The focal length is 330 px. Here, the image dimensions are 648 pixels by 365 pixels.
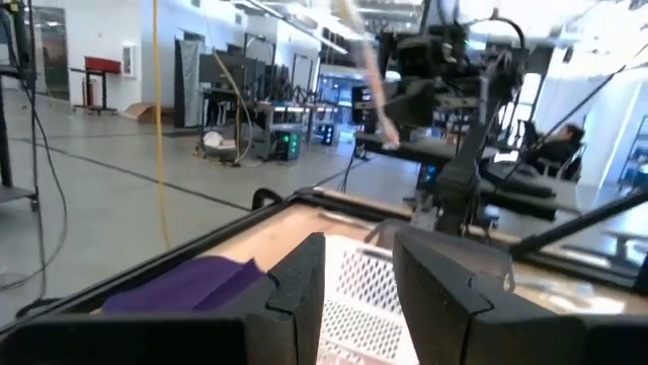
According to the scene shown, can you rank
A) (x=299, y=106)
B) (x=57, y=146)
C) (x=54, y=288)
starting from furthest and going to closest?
(x=299, y=106)
(x=57, y=146)
(x=54, y=288)

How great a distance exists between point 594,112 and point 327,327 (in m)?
5.477

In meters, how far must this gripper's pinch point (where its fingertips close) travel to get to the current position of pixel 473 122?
0.342

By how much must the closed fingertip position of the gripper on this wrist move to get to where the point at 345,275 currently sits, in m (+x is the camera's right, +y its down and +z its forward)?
(0.016, 0.102, 0.334)

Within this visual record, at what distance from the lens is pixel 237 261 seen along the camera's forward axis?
0.509m

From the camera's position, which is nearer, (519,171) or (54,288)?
(519,171)

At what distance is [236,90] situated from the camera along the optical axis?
182.09 inches

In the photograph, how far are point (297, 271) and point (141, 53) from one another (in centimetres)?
713.3

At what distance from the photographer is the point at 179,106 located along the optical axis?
5.948 metres

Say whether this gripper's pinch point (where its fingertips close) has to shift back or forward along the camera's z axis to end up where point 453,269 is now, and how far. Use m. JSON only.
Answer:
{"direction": "back", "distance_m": 0.033}

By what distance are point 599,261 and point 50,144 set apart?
17.558ft

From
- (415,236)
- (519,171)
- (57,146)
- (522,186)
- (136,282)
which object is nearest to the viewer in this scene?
(136,282)

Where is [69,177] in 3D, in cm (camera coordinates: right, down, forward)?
(-245.8, -7.4, 309.9)

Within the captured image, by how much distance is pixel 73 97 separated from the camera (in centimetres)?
600.3

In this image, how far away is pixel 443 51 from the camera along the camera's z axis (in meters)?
0.457

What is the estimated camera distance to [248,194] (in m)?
3.454

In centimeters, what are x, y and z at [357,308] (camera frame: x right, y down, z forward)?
(4.1, 16.2, 43.2)

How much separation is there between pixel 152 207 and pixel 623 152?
5510mm

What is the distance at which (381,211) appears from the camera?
80.5 cm

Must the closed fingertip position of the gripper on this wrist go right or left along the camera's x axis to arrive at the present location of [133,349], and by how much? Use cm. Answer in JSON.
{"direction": "left", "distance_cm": 3.2}

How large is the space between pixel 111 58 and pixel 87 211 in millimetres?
4714

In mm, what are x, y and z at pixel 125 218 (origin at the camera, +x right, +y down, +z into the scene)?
(-1531, 249, 2471)

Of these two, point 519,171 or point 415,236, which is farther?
point 519,171

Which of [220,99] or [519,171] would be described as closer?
[519,171]

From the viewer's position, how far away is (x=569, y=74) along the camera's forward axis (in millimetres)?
4293

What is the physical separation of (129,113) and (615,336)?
7.281 meters

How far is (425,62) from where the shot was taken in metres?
0.420
